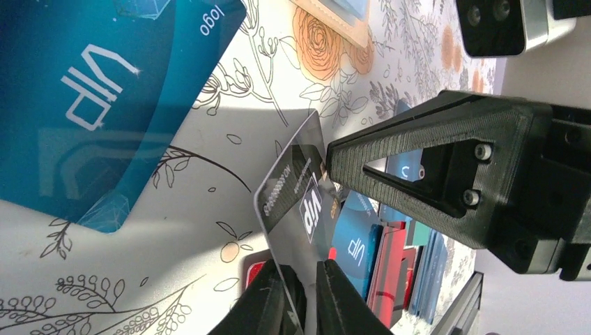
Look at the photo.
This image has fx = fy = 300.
### Where along the depth axis is pixel <105, 121>, counting from the camera? Give it in cm. Return JSON.
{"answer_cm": 7.7}

### I want to know how far pixel <449, 243> is from the camera. Give it in cm. Return JSON.
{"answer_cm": 37.7}

### As seen in the photo, which lies farther from the camera: pixel <237, 54> or pixel <56, 260>? Return JSON.
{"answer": "pixel <237, 54>"}

### Ranking pixel <569, 37> and pixel <1, 196> by distance from the camera, which comes out farther? Return JSON.
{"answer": "pixel <569, 37>"}

### quick q: pixel <171, 46> under 4 cm from the cam? Return JSON.
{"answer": false}

### Roughly how far is pixel <1, 196> from pixel <569, 37> in the actual scene? Give it in cm. Return JSON.
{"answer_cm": 19.5}

